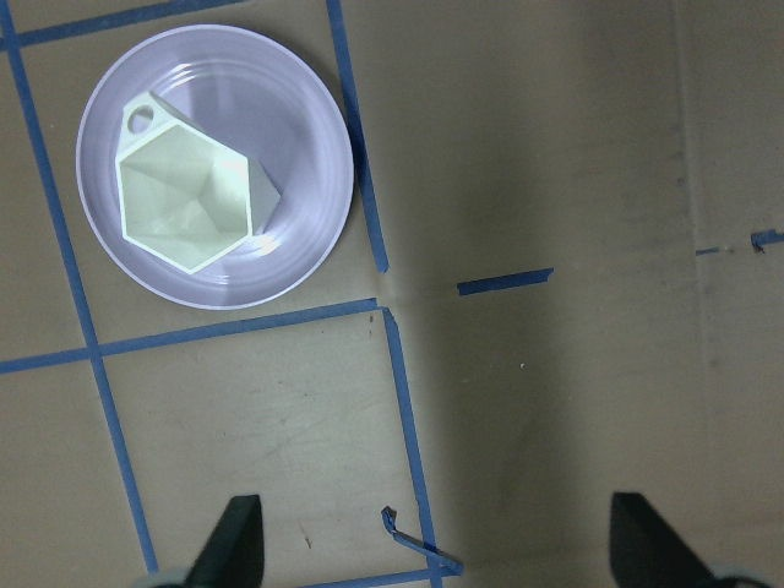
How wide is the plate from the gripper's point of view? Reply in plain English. 0.201 m wide.
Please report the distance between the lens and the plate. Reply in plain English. Close to 0.429 m.
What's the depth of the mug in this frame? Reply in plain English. I'd say 0.408 m.
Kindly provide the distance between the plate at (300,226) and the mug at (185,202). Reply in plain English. Estimated: 0.083 m.
